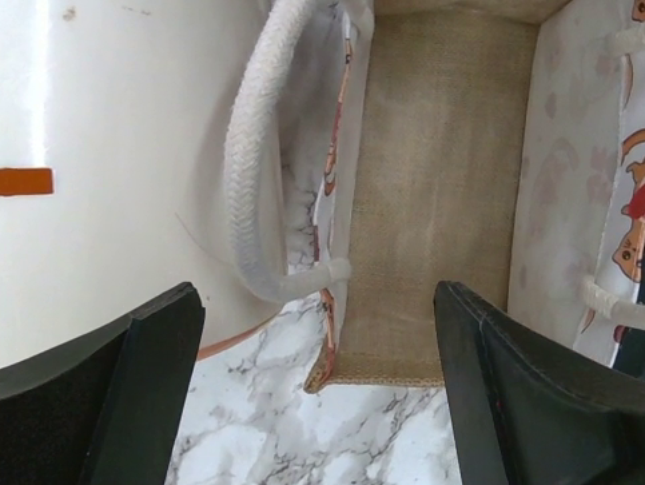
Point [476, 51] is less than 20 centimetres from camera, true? No.
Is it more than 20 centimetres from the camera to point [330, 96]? Yes.
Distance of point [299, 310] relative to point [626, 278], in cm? About 22.5 centimetres.
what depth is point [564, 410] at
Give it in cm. About 6.5 centimetres.
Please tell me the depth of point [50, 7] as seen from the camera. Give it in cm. About 14.4 centimetres.
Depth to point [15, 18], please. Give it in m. About 0.141 metres.
